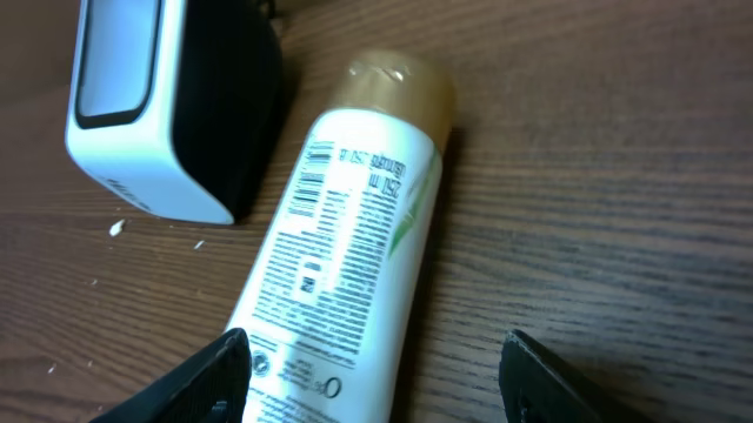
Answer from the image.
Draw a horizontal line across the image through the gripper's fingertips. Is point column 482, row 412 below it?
Yes.
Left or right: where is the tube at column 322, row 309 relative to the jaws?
Left.
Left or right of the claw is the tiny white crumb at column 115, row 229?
Left.
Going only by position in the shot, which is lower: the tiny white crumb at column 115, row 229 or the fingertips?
The fingertips.
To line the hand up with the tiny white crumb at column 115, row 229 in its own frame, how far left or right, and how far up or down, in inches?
6.9 inches to the left, 1.9 inches down.
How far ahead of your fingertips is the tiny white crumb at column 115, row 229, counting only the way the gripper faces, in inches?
Around 6.1 inches.
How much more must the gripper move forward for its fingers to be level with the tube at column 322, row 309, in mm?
Around 16 millimetres.
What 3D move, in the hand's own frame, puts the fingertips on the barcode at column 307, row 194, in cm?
2.1 centimetres to the left, 2.5 centimetres up, 4.2 centimetres forward.
